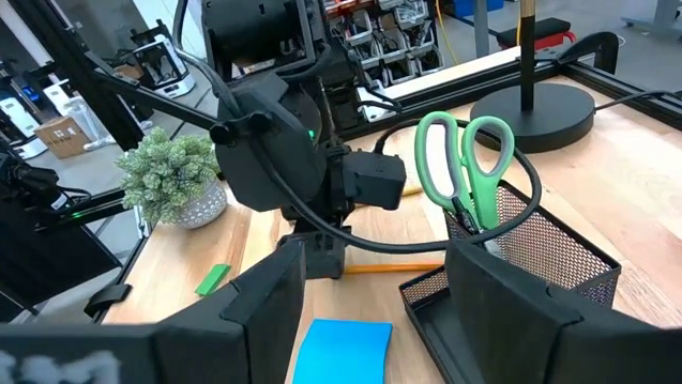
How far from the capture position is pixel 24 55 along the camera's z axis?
376.5 cm

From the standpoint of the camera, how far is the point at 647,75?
1.993m

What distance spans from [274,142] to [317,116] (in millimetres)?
56

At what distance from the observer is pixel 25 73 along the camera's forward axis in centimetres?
373.5

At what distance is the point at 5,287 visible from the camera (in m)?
1.936

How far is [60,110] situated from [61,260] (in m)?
2.627

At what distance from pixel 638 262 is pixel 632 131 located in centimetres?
21.2

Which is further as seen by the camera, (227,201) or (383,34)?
(383,34)

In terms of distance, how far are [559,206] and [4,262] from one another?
8.431ft

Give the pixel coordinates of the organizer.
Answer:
(512,261)

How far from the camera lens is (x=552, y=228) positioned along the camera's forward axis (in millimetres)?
226

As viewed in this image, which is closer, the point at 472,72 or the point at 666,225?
the point at 666,225

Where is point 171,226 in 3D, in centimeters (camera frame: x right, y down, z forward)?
(-27.7, 5.6, 56.6)

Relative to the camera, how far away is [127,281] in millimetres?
482

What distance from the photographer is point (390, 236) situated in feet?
1.299

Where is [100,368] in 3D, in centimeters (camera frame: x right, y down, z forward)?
(-2.5, 1.8, 3.6)

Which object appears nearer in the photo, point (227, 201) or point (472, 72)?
point (227, 201)

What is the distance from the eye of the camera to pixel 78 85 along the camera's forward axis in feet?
1.703
